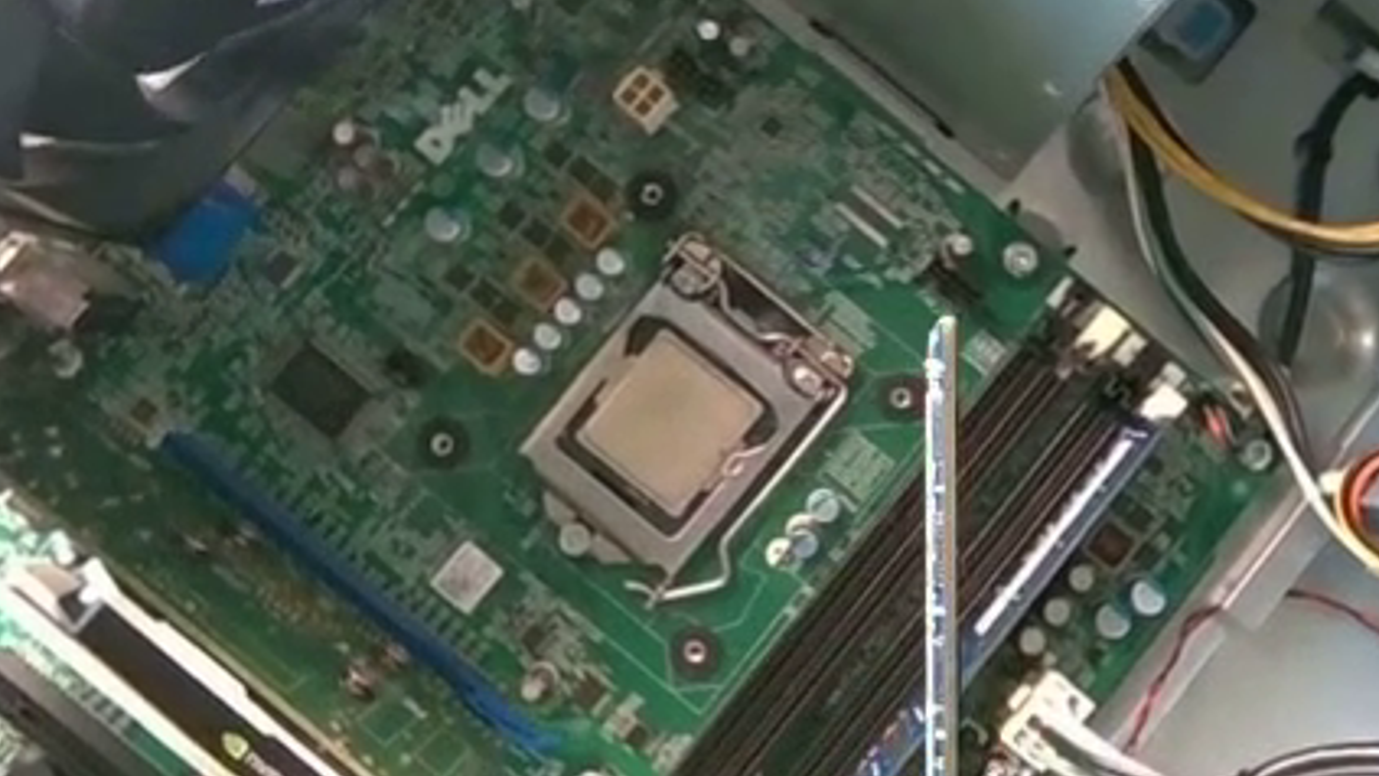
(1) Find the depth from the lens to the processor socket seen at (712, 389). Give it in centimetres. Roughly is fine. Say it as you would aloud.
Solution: Thirty centimetres
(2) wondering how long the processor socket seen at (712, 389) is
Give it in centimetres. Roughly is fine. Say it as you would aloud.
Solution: Seven centimetres
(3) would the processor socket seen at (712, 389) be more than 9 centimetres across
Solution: No
